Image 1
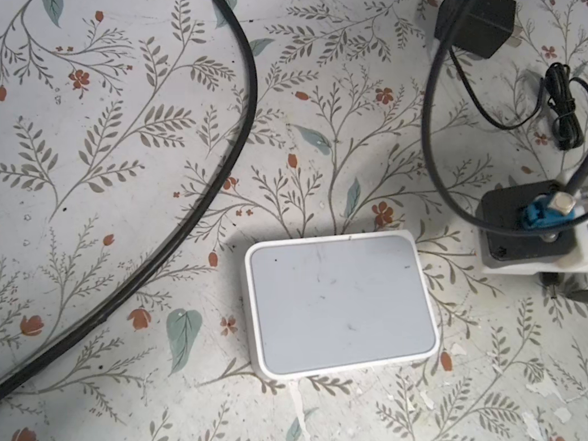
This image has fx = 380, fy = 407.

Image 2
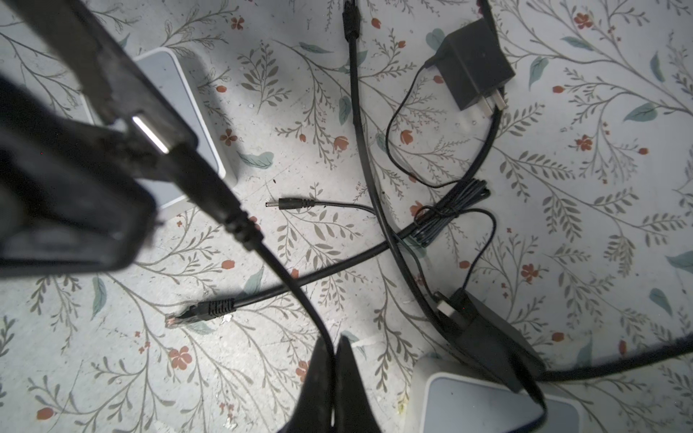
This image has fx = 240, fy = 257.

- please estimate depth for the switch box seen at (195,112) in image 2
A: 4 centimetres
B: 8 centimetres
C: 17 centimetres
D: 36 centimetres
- C
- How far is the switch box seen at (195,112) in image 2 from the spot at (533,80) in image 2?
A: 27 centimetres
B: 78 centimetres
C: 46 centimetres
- A
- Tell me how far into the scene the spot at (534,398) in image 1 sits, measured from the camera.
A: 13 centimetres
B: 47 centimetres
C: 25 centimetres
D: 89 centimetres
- C
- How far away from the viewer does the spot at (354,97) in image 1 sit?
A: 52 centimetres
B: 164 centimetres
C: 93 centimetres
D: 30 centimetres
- D
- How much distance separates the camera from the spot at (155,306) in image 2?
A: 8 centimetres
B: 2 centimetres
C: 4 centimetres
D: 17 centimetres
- D
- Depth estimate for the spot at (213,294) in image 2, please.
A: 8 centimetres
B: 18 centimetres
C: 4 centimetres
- B
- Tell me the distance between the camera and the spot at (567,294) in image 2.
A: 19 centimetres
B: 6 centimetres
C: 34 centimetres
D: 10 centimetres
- A
